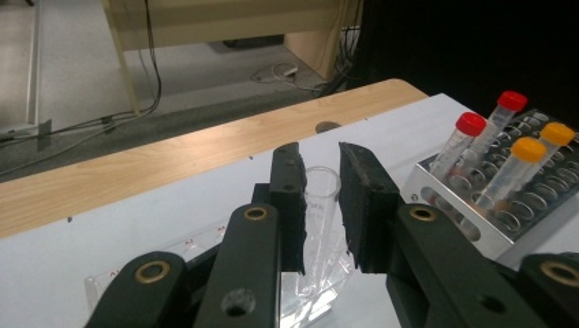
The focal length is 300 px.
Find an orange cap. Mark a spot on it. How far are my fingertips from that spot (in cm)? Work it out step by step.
Where the fingertips would meet: at (315, 169), depth ≈ 11.2 cm
Orange cap: at (527, 148), depth ≈ 23.6 cm
Ahead = object depth − fingertip depth = 23.6 − 11.2 = 12.4 cm
Right of the fingertips ≈ 18.2 cm
Down from the fingertips ≈ -1.5 cm
Straight-line distance = √(ahead² + right² + down²) = √(12.4² + 18.2² + (-1.5)²) = 22.1 cm
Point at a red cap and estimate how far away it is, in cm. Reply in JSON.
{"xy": [471, 123], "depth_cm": 24.4}
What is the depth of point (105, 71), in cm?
179.1
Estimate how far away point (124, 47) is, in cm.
126.8
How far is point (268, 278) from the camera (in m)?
0.053
